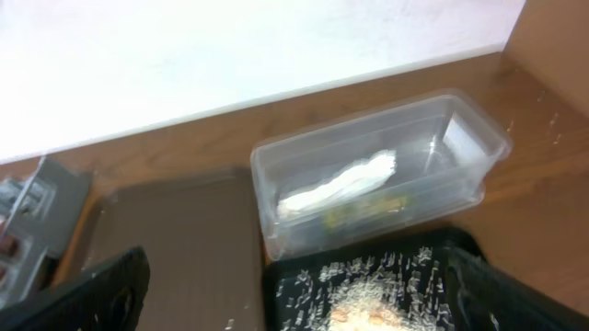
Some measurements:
In the photo, the white napkin at 340,185 is found to the right of the gripper.
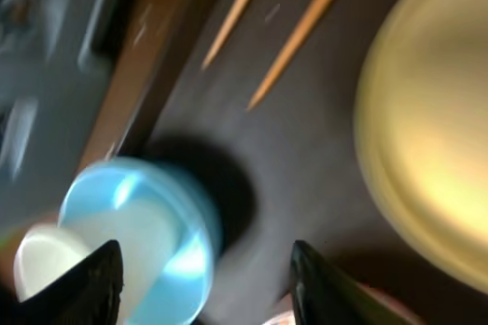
In the photo, the light blue bowl at 140,241 is found to the left of the gripper.
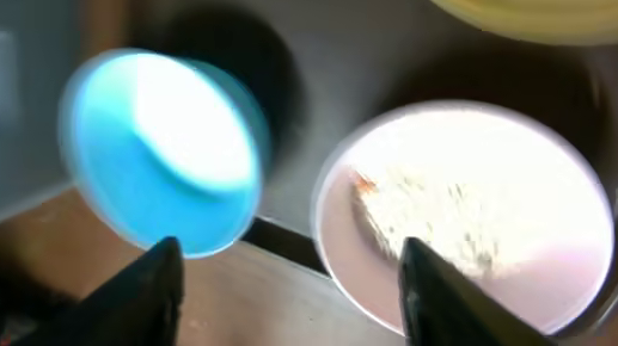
In the photo, the white bowl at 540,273 is found to the right of the gripper.
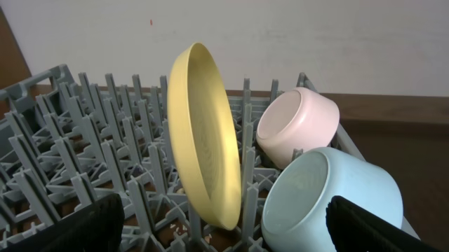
In the photo, the white bowl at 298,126 is found to the right of the gripper.
